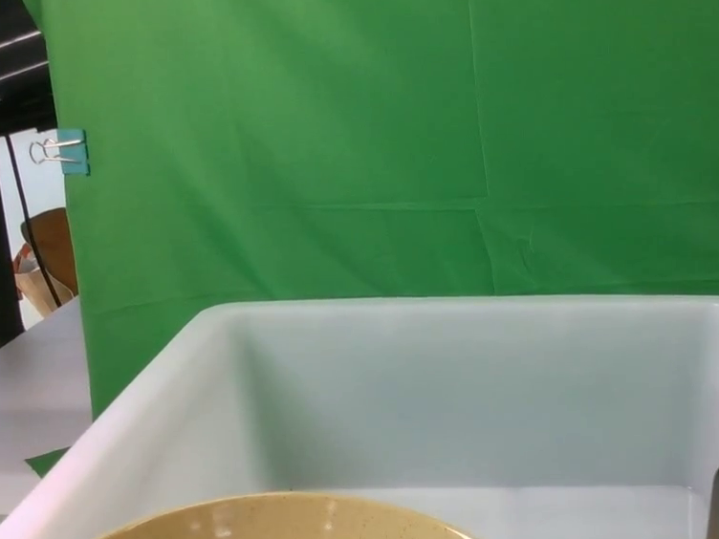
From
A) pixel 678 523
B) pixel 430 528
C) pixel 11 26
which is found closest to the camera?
pixel 430 528

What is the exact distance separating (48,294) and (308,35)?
123.2 centimetres

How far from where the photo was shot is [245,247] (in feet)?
2.254

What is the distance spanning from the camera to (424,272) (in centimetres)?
67.4

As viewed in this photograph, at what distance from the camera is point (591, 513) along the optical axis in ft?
2.008

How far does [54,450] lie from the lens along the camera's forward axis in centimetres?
77.1

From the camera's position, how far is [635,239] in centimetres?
64.4

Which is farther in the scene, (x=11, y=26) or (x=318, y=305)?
(x=11, y=26)

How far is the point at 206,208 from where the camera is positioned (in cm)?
68.2

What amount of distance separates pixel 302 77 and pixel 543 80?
0.574 ft

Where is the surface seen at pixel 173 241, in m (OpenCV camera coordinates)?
(-0.142, -0.021, 0.692)

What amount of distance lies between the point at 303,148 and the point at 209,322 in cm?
14.6

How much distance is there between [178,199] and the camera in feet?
2.241

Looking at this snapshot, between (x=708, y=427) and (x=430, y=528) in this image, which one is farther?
(x=708, y=427)

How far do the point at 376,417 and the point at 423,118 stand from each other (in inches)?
8.98

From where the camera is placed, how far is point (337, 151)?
2.157 ft

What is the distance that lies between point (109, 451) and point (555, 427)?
336 mm

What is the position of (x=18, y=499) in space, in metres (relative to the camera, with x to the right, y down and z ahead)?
(-0.259, 0.177, 0.694)

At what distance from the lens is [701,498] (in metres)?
0.609

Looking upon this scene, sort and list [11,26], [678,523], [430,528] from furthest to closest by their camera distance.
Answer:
[11,26] > [678,523] > [430,528]

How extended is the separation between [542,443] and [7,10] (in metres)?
0.776

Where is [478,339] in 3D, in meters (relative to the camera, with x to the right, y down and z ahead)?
(0.088, 0.052, 0.634)

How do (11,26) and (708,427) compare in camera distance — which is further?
(11,26)
